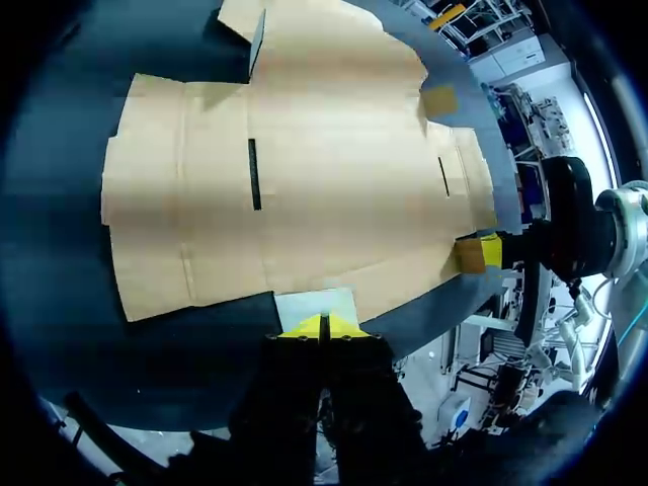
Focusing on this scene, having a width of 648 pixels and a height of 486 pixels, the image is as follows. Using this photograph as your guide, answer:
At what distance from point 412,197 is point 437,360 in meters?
1.80

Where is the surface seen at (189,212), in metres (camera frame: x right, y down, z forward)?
(-0.071, -0.014, 0.096)

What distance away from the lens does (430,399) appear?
4.425ft

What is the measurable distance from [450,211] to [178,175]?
0.23 metres

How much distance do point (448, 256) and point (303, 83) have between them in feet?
0.66

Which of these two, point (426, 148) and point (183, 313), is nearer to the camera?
point (183, 313)

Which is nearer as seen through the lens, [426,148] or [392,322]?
[392,322]

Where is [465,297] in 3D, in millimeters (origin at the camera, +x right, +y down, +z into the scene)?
(166, 71, 209)

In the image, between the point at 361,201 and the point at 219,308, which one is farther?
the point at 361,201

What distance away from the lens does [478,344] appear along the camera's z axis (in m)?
1.15

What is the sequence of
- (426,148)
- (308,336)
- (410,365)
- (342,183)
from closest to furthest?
1. (308,336)
2. (342,183)
3. (426,148)
4. (410,365)

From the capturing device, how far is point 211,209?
0.10m

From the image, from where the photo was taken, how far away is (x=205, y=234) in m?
0.10

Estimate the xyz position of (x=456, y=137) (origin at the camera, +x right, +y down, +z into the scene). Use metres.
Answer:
(0.170, -0.132, 0.219)

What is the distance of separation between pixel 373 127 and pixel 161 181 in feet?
0.51

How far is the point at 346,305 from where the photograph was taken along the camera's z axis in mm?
128

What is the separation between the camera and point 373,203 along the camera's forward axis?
0.15m

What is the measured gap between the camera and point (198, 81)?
9.5 centimetres

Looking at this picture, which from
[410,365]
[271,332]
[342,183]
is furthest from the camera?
[410,365]

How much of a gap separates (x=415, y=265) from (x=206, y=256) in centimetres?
15.1

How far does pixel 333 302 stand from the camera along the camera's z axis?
0.412ft

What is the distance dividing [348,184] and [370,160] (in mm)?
30

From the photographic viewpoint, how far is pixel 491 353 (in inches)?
46.71
